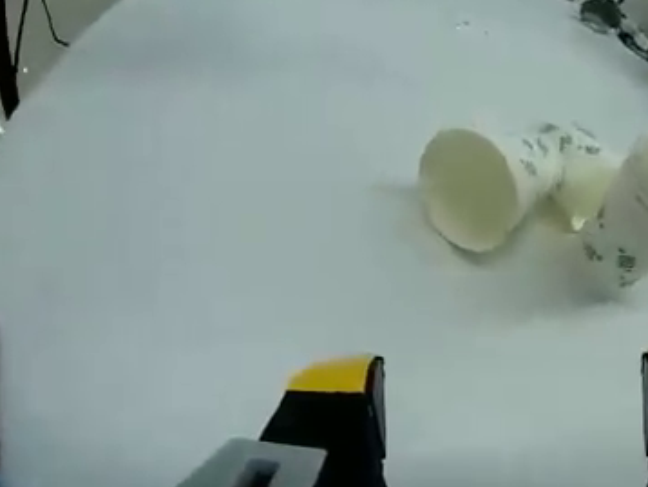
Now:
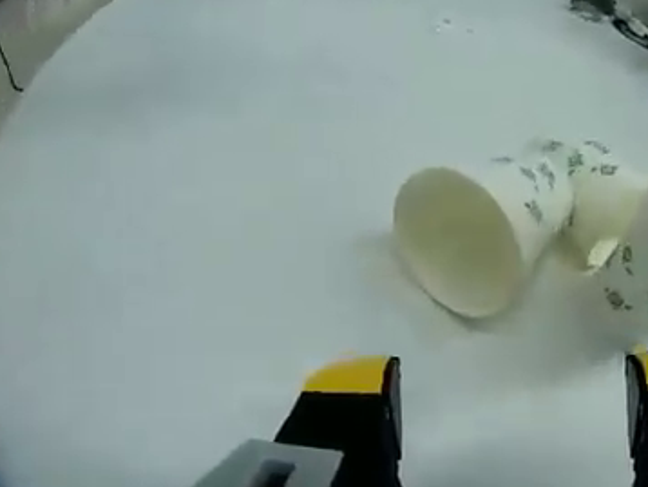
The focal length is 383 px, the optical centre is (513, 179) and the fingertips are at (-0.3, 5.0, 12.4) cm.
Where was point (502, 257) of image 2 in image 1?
[503, 202]
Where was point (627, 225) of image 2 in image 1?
[603, 194]
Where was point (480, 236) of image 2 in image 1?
[489, 182]
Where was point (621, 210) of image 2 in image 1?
[600, 182]
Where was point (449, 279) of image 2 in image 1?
[459, 221]
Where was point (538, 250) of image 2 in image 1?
[532, 198]
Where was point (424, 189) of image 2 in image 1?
[448, 143]
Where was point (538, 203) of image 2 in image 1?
[533, 163]
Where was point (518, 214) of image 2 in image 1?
[517, 167]
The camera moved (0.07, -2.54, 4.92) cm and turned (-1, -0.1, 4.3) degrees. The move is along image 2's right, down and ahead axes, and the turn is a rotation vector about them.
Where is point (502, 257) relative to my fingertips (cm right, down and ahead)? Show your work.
Match in image 1: (503, 202)
Lens distortion: small
With the camera's turn undone = (503, 202) rotated by (1, 0.1, -4.3) degrees = (505, 196)
Disparity in y = 196 - 257 = -61 px
Pixels from centre = 196 - 179 = 17 px
Depth = (focal length · move down - pixels from centre · move ahead) / disparity = (383 · (-2.54) - 17 · 4.92) / (-61) = (-972.82 - 83.64) / (-61) = -1056.46 / (-61) = 17.3 cm
Right of the camera = (x - centre x) · depth / focal length = (502 - 513) · 17.3 / 383 = -0.5 cm
Down from the camera = (y - centre y) · depth / focal length = (257 - 179) · 17.3 / 383 = 3.5 cm
Offset = (right, down, depth) - fingertips = (-0.5, 3.5, 17.3) - (-0.3, 5.0, 12.4) = (-0.2, -1.5, 4.9) cm
If I closed now, would that point be between the fingertips? no
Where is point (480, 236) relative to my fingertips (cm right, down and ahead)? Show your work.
Match in image 1: (489, 182)
Lens distortion: small
With the camera's turn undone = (489, 182) rotated by (1, 0.1, -4.3) degrees = (490, 177)
Disparity in y = 177 - 236 = -59 px
Pixels from centre = 177 - 179 = -2 px
Depth = (focal length · move down - pixels from centre · move ahead) / disparity = (383 · (-2.54) - (-2) · 4.92) / (-59) = (-972.82 - (-9.84)) / (-59) = -962.98 / (-59) = 16.3 cm
Right of the camera = (x - centre x) · depth / focal length = (480 - 513) · 16.3 / 383 = -1.4 cm
Down from the camera = (y - centre y) · depth / focal length = (236 - 179) · 16.3 / 383 = 2.4 cm
Offset = (right, down, depth) - fingertips = (-1.4, 2.4, 16.3) - (-0.3, 5.0, 12.4) = (-1.1, -2.6, 3.9) cm
If I closed now, would that point be between the fingertips? no
